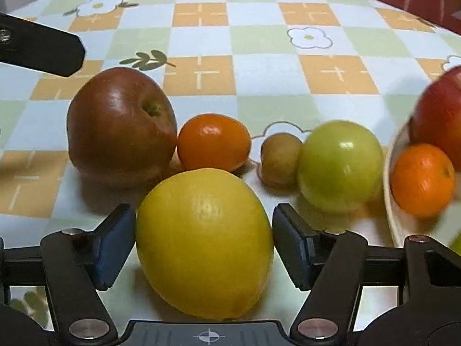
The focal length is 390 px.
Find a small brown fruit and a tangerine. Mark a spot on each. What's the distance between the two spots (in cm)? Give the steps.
Small brown fruit: at (281, 159), depth: about 20.1 cm
Tangerine: at (215, 143), depth: about 20.4 cm
Offset across the image: about 3.6 cm
Depth offset = 20.4 - 20.1 = 0.3 cm
Straight-line distance = sqrt(offset across the image^2 + depth offset^2) = sqrt(3.6^2 + 0.3^2) = 3.6 cm
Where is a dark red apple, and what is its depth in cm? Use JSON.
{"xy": [121, 127], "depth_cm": 18.5}
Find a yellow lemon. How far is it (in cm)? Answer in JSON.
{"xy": [204, 242], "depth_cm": 11.8}
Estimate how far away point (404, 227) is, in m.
0.174
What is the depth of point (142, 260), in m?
0.131
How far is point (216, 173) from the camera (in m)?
0.135
